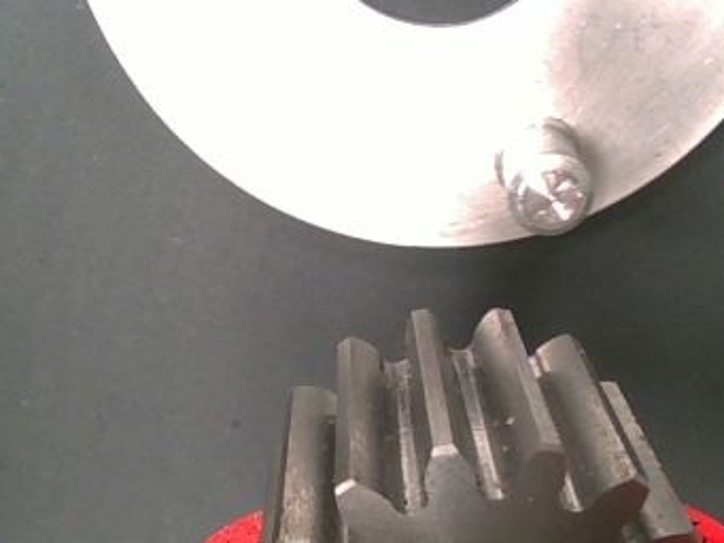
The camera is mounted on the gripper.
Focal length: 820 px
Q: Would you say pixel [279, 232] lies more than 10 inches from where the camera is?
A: No.
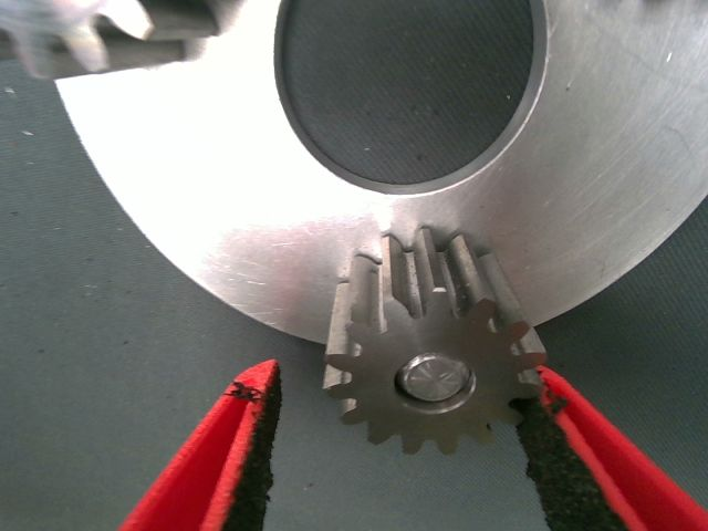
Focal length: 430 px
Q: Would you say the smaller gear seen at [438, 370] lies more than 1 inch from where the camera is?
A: Yes.
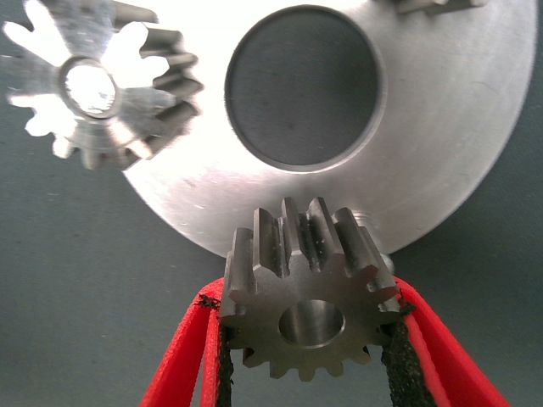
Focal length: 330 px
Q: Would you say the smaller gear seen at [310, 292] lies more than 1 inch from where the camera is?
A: Yes.
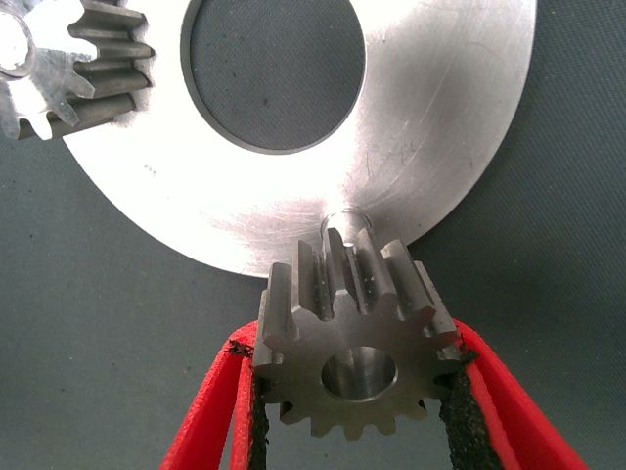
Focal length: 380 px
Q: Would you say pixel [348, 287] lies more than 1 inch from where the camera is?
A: Yes.
